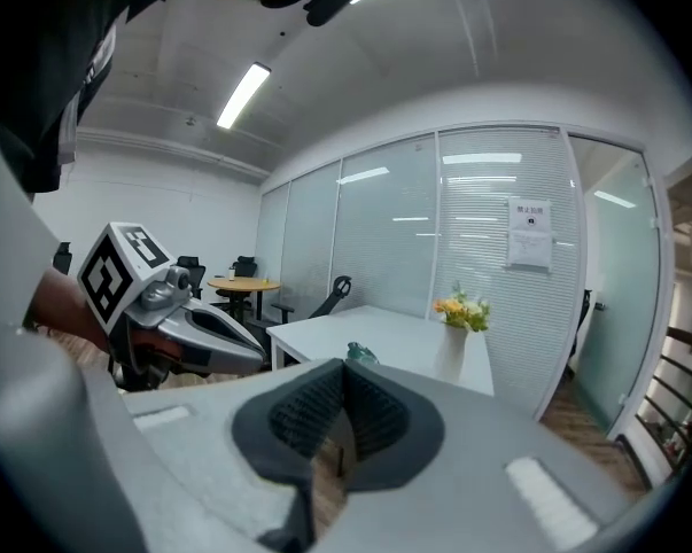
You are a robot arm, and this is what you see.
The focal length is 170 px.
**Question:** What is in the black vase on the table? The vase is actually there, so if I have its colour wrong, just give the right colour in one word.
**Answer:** White

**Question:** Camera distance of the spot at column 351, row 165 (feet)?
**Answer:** 5.8

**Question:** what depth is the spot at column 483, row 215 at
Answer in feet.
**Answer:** 3.4

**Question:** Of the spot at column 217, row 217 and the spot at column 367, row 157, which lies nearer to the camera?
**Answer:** spot at column 367, row 157

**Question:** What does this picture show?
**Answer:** It shows a wide-angle view over a gripper toward a white table with a vase of flowers in a room with glass partitions.

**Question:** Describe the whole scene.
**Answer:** A gripper with dark fingertips points into an office-like room with a white table, a vase of flowers and a frosted glass partition. On the left, another gripper-like device carries a cube with black and white markers. Farther back there is a round wooden-topped table with dark chairs around it.

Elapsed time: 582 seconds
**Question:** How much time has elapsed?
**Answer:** 582 seconds have elapsed.

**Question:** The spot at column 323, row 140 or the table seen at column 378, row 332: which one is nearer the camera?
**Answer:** table seen at column 378, row 332

